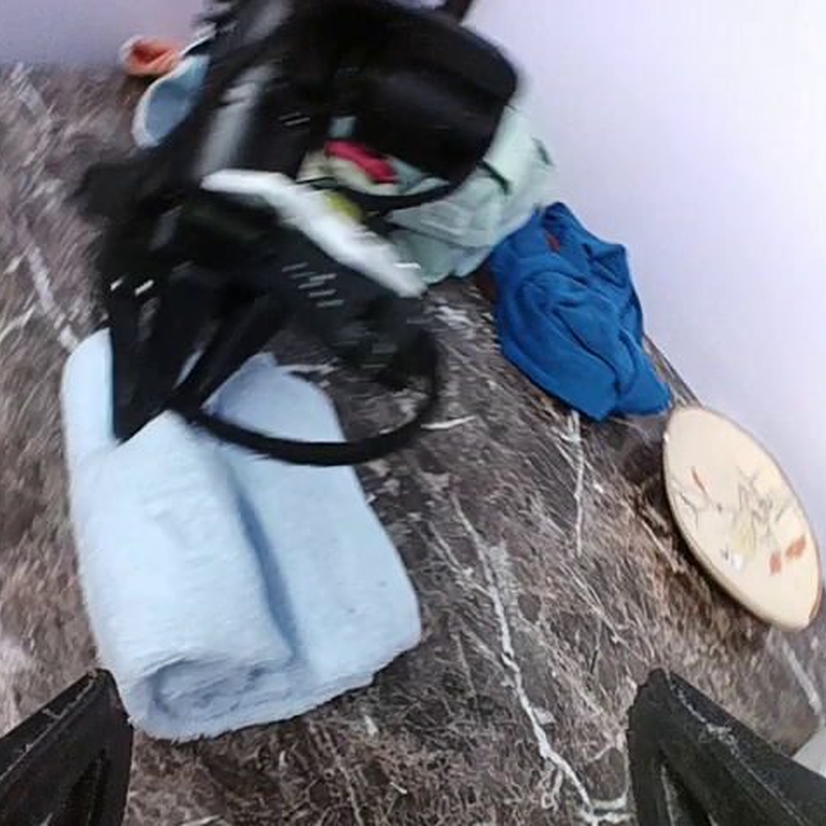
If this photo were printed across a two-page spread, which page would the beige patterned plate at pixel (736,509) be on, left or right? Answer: Right.
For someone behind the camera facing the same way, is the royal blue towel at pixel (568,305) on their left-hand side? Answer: No.
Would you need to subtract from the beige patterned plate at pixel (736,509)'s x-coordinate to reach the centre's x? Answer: Yes.
